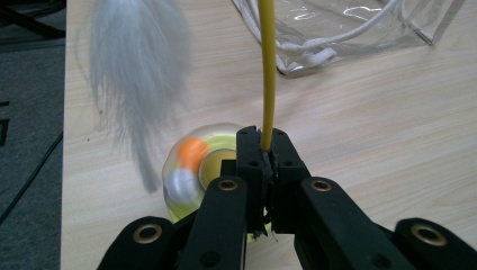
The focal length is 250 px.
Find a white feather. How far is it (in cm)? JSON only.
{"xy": [140, 44], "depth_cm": 29.6}
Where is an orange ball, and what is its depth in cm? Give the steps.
Position in the image: (192, 150)
Edge pixels: (184, 167), (198, 139)
Span in pixels = sqrt((198 - 184)**2 + (167 - 139)**2) = 31 px
Real span ~ 2.2 cm
Distance = focal length * real span / span in pixels = 250 * 2.2 / 31 = 17.7 cm
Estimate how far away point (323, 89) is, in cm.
28.9
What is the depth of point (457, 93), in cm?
30.6
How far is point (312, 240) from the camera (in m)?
0.070
